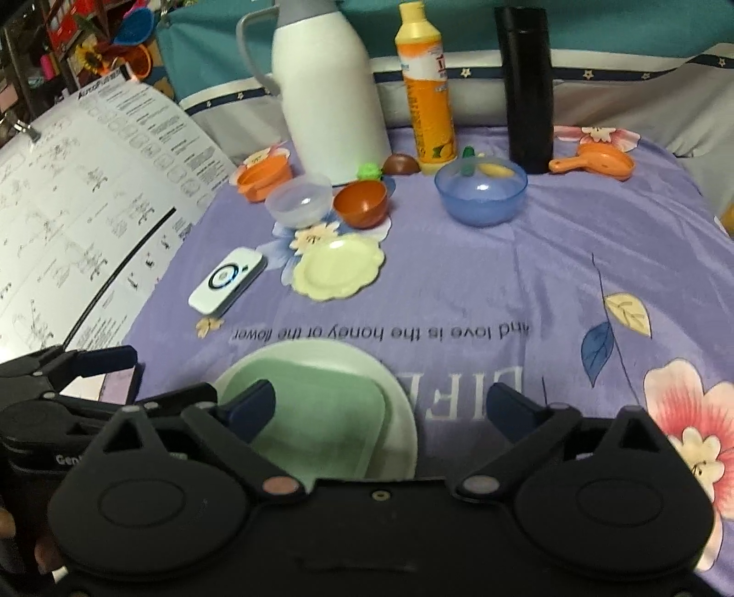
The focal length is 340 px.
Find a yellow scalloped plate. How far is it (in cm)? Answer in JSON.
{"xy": [335, 268], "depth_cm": 35.6}
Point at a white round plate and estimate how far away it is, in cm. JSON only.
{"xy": [393, 461], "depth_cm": 20.3}
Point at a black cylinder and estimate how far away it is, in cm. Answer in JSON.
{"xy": [521, 27], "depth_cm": 27.0}
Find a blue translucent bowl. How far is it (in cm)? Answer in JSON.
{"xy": [477, 208], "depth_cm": 32.2}
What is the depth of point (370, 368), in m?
0.249
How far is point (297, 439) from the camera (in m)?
0.230
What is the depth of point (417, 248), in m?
0.353
